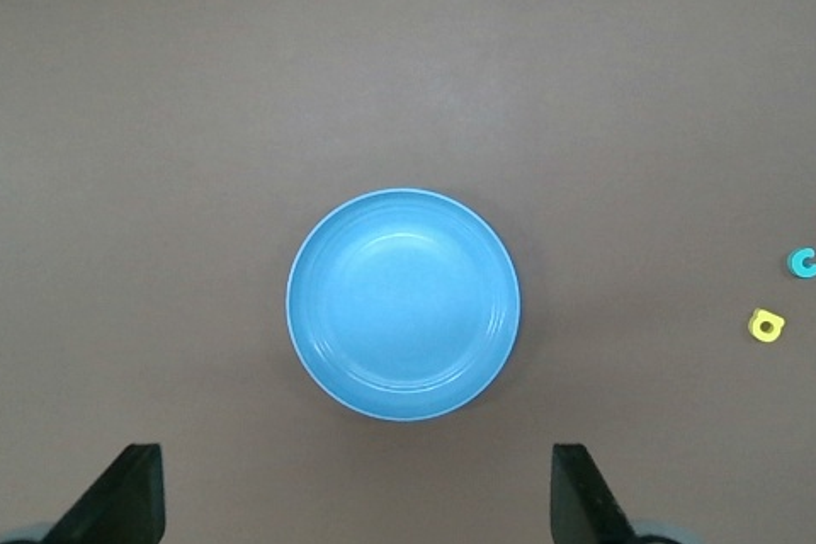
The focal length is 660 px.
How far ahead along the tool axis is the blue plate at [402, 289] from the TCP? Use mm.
Roughly 405 mm.
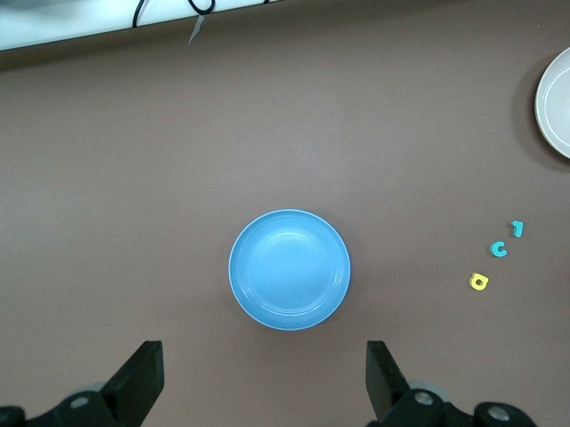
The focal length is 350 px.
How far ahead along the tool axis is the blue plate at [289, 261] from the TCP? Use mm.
Roughly 408 mm.
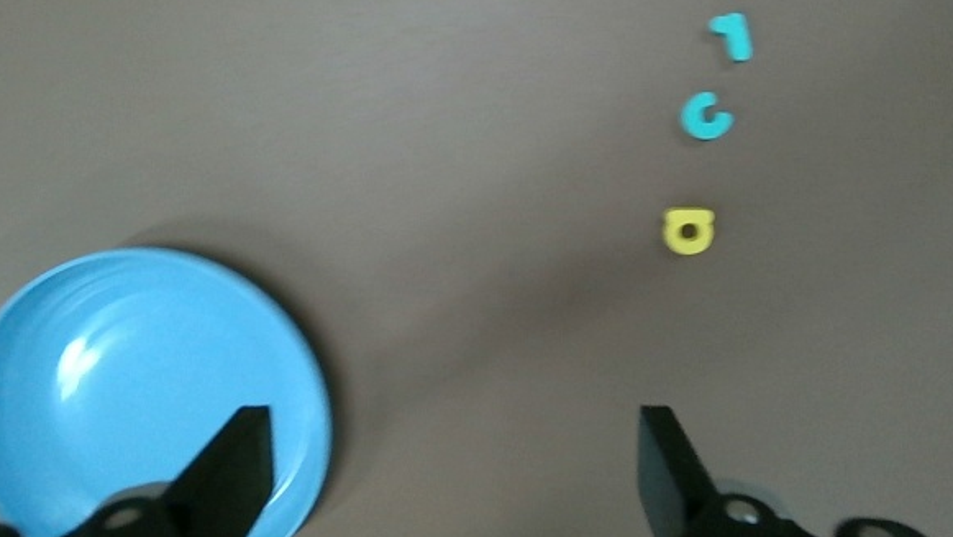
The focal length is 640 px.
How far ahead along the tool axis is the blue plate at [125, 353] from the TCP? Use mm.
Roughly 188 mm.
